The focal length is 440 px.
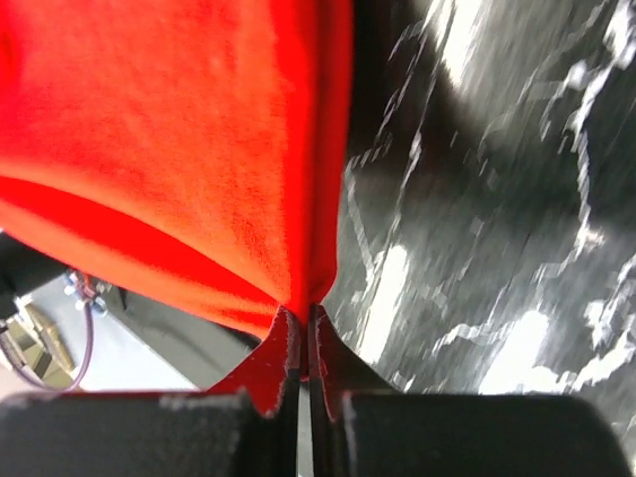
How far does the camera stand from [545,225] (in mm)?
141

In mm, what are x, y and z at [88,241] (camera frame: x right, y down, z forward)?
(-127, 2, 241)

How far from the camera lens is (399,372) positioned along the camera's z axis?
222 millimetres

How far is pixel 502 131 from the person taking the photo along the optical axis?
136 mm

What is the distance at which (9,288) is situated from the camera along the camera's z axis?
37.9 cm

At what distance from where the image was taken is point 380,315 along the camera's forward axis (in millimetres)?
210

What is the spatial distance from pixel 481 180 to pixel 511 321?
57 mm

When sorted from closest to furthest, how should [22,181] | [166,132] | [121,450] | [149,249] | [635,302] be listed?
1. [121,450]
2. [635,302]
3. [166,132]
4. [149,249]
5. [22,181]

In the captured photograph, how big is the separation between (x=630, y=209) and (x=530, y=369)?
0.248 ft

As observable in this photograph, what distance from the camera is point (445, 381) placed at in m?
0.204

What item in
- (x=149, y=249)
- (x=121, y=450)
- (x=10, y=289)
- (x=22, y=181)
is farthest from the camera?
(x=10, y=289)

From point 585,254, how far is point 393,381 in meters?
0.122

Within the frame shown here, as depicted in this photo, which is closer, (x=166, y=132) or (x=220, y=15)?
(x=220, y=15)

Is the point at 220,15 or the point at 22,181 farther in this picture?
the point at 22,181

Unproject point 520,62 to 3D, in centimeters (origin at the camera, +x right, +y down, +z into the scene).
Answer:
(5.6, -4.9, 12.4)

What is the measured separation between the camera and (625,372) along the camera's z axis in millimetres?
148

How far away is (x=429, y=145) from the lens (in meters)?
0.153

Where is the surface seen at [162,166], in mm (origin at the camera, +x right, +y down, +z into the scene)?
(-72, -33, 205)

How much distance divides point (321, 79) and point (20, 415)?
146mm

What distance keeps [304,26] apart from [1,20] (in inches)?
8.40

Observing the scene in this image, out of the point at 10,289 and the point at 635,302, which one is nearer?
the point at 635,302

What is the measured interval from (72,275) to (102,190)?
0.312 metres

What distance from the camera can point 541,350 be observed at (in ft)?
0.538
